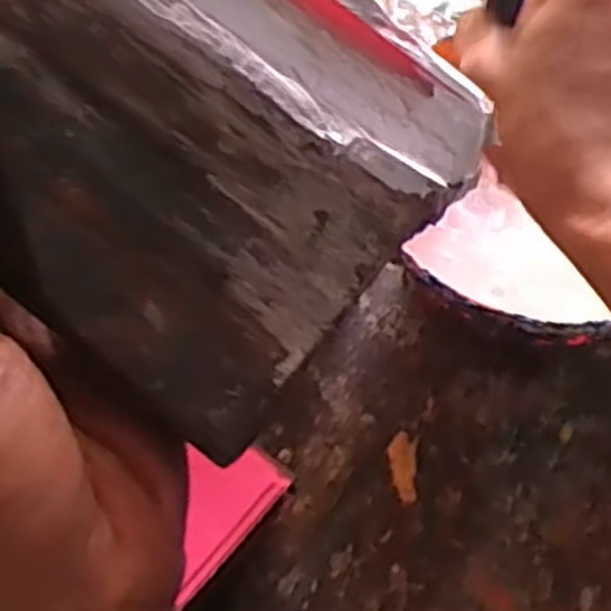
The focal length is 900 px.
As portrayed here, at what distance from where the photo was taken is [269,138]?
0.698 ft

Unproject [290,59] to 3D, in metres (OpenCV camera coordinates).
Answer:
(-0.004, -0.060, 0.217)

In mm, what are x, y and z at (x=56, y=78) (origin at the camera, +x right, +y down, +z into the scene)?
(-61, -56, 223)

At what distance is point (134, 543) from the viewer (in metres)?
0.224

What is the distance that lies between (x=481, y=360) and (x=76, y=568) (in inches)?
10.72

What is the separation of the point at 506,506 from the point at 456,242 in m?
0.123

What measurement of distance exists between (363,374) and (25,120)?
25.3 centimetres

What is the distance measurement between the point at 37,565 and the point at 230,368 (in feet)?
0.206

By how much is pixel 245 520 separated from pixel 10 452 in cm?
15.9

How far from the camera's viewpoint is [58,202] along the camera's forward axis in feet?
0.748

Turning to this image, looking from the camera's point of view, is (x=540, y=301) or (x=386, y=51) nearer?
(x=386, y=51)

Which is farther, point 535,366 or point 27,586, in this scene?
point 535,366

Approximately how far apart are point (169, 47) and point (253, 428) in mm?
95

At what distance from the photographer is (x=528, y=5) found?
302 mm

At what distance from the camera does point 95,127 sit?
0.222 m

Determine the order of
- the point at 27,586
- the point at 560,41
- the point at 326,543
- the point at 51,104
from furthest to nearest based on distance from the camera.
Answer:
the point at 326,543 > the point at 560,41 > the point at 51,104 > the point at 27,586

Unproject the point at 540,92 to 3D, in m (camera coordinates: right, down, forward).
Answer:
(0.079, -0.072, 0.293)

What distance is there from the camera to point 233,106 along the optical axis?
8.42 inches

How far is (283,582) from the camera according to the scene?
15.86 inches

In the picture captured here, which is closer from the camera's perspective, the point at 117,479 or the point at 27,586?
the point at 27,586

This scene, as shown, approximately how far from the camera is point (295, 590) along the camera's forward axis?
40.2cm

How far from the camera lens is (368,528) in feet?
1.359

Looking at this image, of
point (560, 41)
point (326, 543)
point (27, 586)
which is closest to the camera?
point (27, 586)
